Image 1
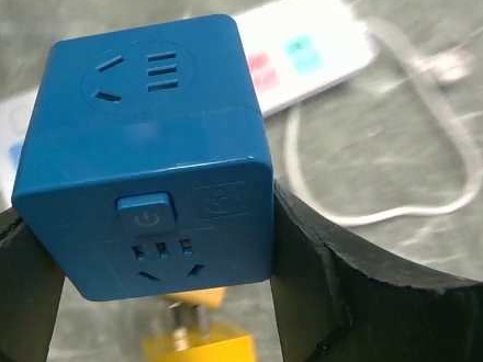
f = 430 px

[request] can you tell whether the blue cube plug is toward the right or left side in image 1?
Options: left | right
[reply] left
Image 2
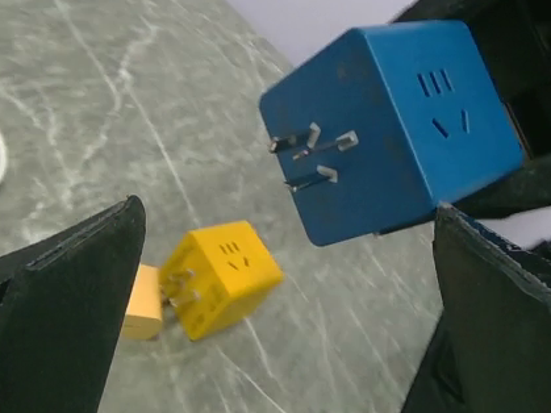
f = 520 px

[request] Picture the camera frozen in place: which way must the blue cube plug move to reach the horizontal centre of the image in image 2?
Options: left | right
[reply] left
